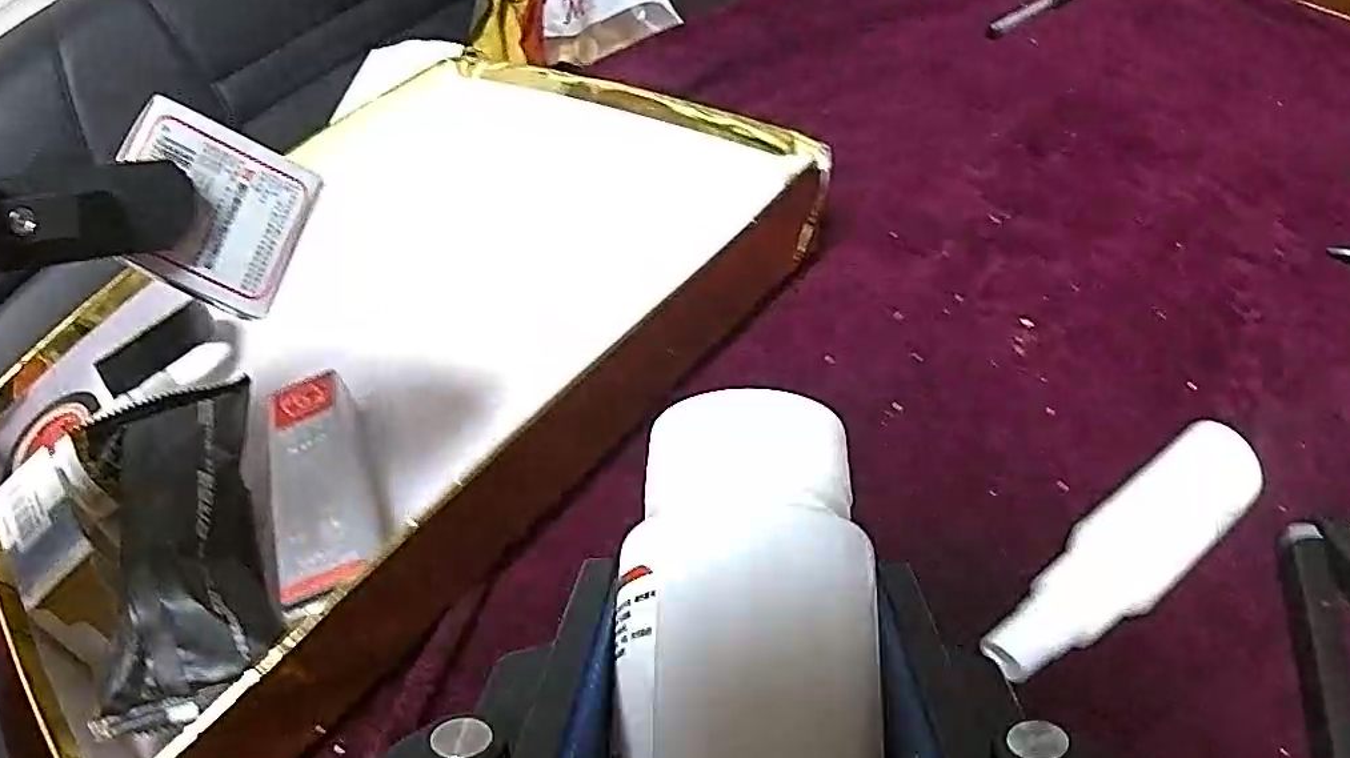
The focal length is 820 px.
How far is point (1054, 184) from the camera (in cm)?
34.7
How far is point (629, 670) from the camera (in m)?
0.093
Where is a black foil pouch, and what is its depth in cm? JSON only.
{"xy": [199, 614], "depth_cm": 17.9}
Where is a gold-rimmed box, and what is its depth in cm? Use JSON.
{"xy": [524, 253], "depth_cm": 32.4}
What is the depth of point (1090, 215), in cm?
33.0
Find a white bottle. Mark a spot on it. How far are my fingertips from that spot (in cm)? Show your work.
Where the fingertips would meet: pixel (745, 594), depth ≈ 12.9 cm
White bottle: pixel (746, 741), depth ≈ 8.3 cm
Forward = object depth - fingertip depth = 8.3 - 12.9 = -4.6 cm
Right of the fingertips ≈ 0.0 cm
Down from the fingertips ≈ 0.4 cm
Straight-line distance = √(forward² + right² + down²) = √((-4.6)² + 0.0² + 0.4²) = 4.6 cm
